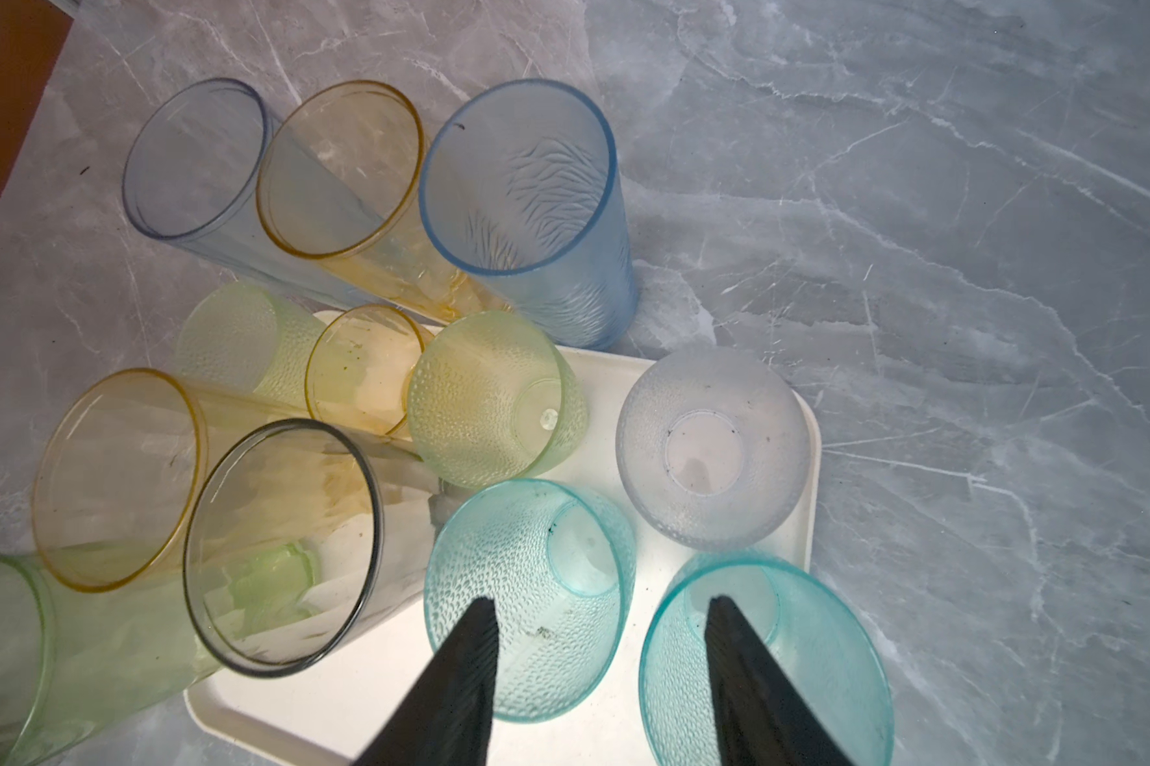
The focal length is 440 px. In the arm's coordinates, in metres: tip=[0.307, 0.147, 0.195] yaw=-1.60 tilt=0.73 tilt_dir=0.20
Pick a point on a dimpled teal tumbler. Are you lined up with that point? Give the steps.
Dimpled teal tumbler: pixel (837, 689)
Spot straight below the gripper: (664, 530)
Gap right in the image ≈ 0.064 m
Gap up in the image ≈ -0.035 m
Image right, in the arm's axes = (cos(yaw), sin(yaw)) = (cos(-1.60), sin(-1.60)) = (-0.029, -1.000)
Image up, in the arm's axes = (-sin(yaw), cos(yaw)) = (1.000, -0.029)
Move = gap right × image right + gap up × image up = 0.064 × (-0.029, -1.000) + (-0.035) × (1.000, -0.029) = (-0.037, -0.063) m
Target = tip + move = (0.307, 0.147) + (-0.037, -0.063) = (0.270, 0.084) m
Length of the move = √((-0.037)² + (-0.063)²) = 0.073 m
Lined up (within 0.02 m)? 0.073 ≥ 0.02, so no
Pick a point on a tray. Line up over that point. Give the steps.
Tray: pixel (309, 718)
Spot straight below the gripper: (664, 530)
Gap right in the image ≈ -0.232 m
Gap up in the image ≈ -0.112 m
Image right, in the arm's axes = (cos(yaw), sin(yaw)) = (cos(-1.60), sin(-1.60)) = (-0.029, -1.000)
Image up, in the arm's axes = (-sin(yaw), cos(yaw)) = (1.000, -0.029)
Move = gap right × image right + gap up × image up = -0.232 × (-0.029, -1.000) + (-0.112) × (1.000, -0.029) = (-0.105, 0.235) m
Target = tip + move = (0.307, 0.147) + (-0.105, 0.235) = (0.202, 0.382) m
Length of the move = √((-0.105)² + 0.235²) = 0.257 m
Already lined up (within 0.02 m)? 0.257 ≥ 0.02, so no
